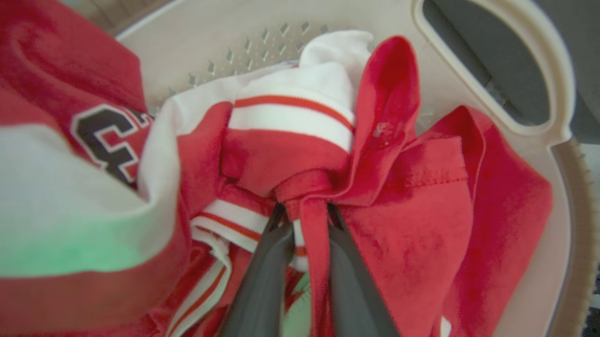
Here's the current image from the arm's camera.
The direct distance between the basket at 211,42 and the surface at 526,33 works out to 15.5 centimeters.
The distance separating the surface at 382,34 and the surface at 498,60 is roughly 6.0 centimeters.
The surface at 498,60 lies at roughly 10.9 centimeters from the camera.
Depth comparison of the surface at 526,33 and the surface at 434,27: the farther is the surface at 434,27.
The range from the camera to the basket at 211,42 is 13.2 centimeters.
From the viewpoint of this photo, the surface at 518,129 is 12.2 centimeters away.
